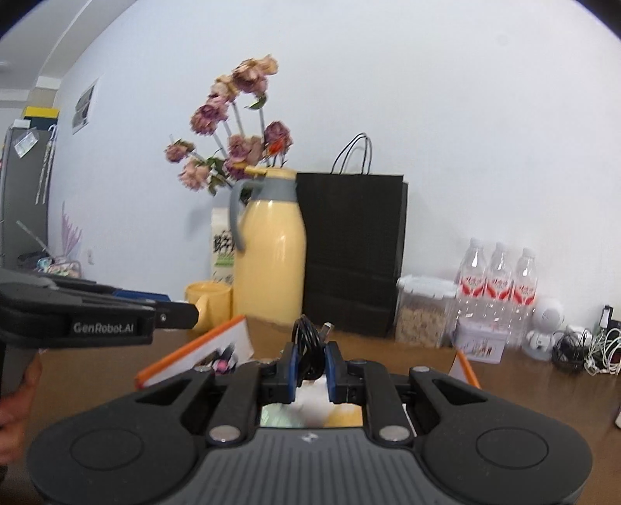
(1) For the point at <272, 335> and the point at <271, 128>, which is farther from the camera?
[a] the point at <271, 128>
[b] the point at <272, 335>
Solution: [a]
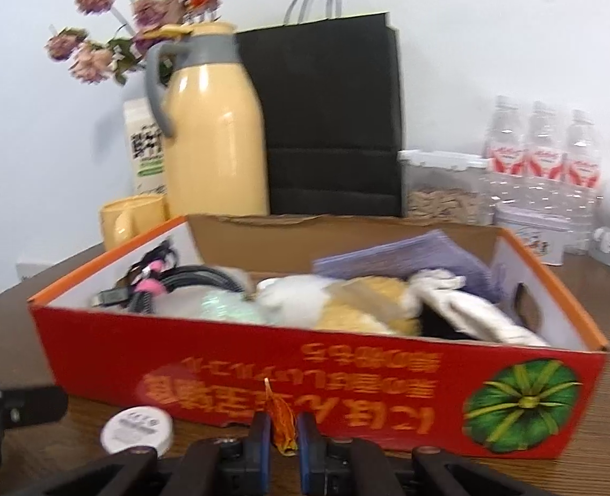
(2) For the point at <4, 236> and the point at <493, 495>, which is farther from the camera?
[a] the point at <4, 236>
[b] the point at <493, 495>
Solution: [a]
